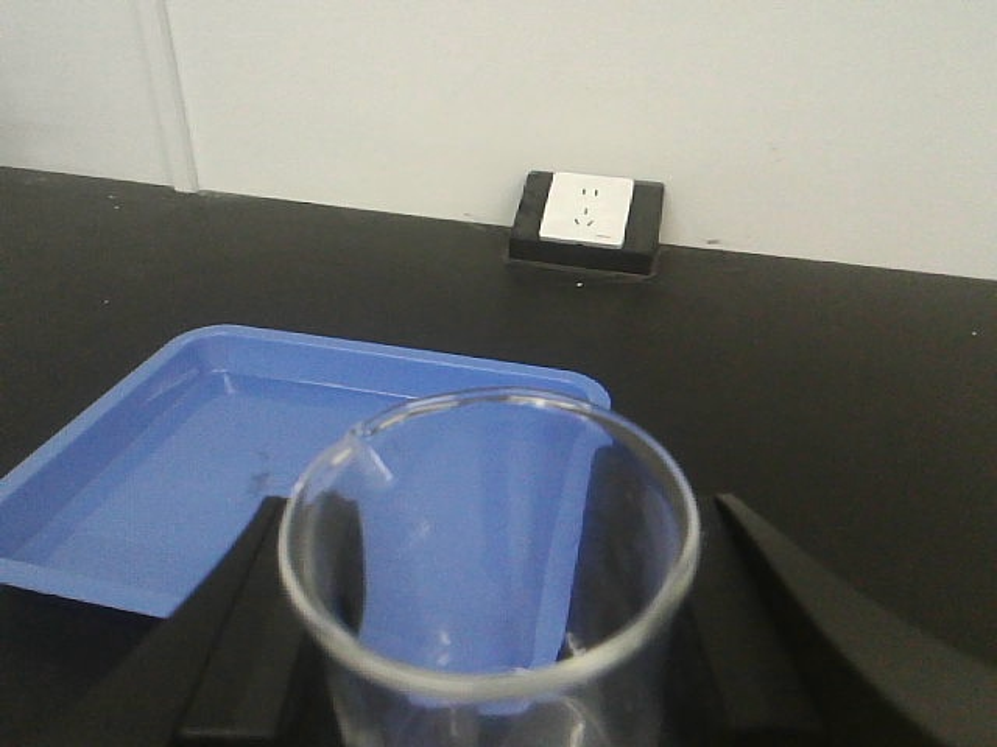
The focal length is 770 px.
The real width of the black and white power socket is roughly 14 centimetres.
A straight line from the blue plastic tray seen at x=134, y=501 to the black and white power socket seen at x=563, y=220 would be 48 centimetres long.
